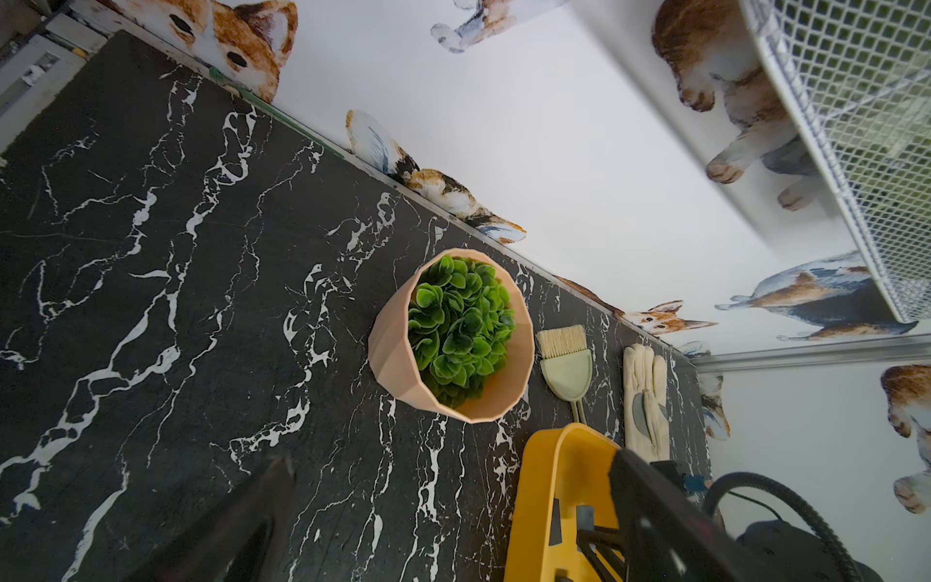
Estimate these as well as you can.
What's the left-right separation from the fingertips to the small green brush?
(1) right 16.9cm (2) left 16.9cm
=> (1)
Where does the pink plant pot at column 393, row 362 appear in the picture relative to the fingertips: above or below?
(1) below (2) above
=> (2)
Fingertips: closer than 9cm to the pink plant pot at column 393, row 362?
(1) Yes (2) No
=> (2)
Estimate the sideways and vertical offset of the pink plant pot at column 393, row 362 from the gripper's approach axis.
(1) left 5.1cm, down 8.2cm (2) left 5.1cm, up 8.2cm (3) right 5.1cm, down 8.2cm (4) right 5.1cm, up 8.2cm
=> (1)
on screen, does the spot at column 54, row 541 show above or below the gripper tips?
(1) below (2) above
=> (1)
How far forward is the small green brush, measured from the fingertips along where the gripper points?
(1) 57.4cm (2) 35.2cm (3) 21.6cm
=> (2)
